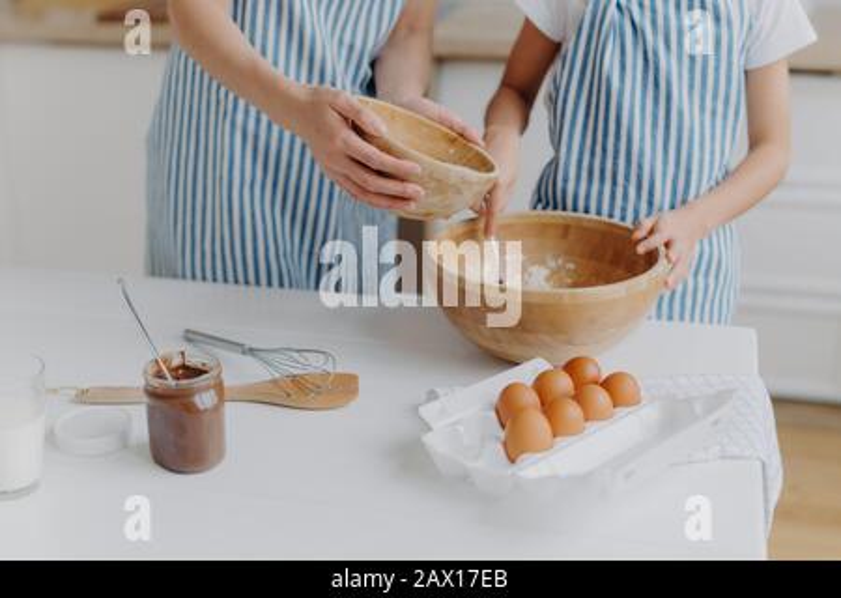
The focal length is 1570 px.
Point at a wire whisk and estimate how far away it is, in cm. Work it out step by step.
Location: (281, 361)
Endpoints: (184, 333), (331, 376)
Apparent size = sqrt((331 - 184)**2 + (376 - 333)**2) = 153 px
Actual size ~ 17.4 cm
Distance = focal length * actual size / apparent size = 1570 * 17.4 / 153 = 178.5 cm
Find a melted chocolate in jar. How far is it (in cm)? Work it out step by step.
Location: (185, 419)
Endpoints: (184, 359), (189, 471)
Apparent size = sqrt((189 - 184)**2 + (471 - 359)**2) = 112 px
Actual size ~ 11.0 cm
Distance = focal length * actual size / apparent size = 1570 * 11.0 / 112 = 154.2 cm
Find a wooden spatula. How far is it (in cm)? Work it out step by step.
Location: (251, 393)
Endpoints: (75, 397), (356, 389)
Apparent size = sqrt((356 - 75)**2 + (397 - 389)**2) = 281 px
Actual size ~ 30.2 cm
Distance = focal length * actual size / apparent size = 1570 * 30.2 / 281 = 168.7 cm
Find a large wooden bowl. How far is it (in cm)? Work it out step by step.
Location: (570, 292)
Endpoints: (438, 296), (664, 279)
Apparent size = sqrt((664 - 438)**2 + (296 - 279)**2) = 227 px
Actual size ~ 25.1 cm
Distance = focal length * actual size / apparent size = 1570 * 25.1 / 227 = 173.6 cm
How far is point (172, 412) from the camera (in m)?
1.532
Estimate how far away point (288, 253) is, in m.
2.107
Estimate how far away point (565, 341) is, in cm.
172.4
